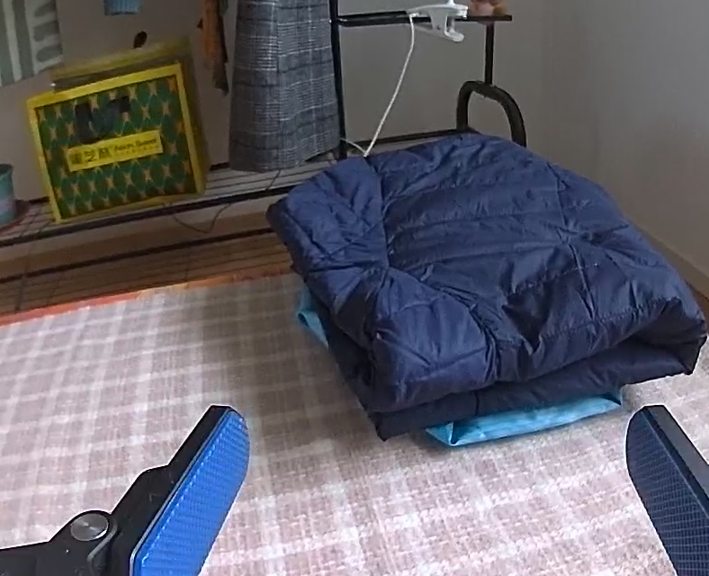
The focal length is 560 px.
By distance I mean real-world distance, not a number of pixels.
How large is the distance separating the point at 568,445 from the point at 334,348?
180 millimetres

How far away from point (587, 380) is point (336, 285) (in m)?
0.189

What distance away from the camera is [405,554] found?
300 millimetres

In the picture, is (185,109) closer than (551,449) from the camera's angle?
No

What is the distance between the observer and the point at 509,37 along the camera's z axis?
1.474 metres

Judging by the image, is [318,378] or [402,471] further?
[318,378]

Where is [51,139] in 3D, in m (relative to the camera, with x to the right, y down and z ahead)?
(-0.596, -0.272, 0.931)

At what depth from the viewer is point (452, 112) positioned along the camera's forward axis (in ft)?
4.926

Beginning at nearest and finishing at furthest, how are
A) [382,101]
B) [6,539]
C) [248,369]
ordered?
[6,539] < [248,369] < [382,101]

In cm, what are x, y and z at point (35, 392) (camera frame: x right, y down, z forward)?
(-29.1, 9.5, 43.6)

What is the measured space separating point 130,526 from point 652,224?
136.4cm

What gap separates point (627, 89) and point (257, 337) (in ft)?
3.741

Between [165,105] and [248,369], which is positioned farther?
[165,105]

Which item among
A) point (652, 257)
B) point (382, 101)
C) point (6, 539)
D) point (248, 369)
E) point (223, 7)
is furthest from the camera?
point (382, 101)

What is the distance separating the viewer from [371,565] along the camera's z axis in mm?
295

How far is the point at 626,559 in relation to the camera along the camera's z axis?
273 mm

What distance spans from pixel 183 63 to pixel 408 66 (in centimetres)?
68.7

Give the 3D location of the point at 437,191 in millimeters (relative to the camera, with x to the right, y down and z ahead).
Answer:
(75, -88, 493)

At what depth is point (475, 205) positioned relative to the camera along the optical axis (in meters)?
0.467

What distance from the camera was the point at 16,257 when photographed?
1.340 meters

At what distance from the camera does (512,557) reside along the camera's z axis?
0.952 feet

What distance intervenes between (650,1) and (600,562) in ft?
4.003

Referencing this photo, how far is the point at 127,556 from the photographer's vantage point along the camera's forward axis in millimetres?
70
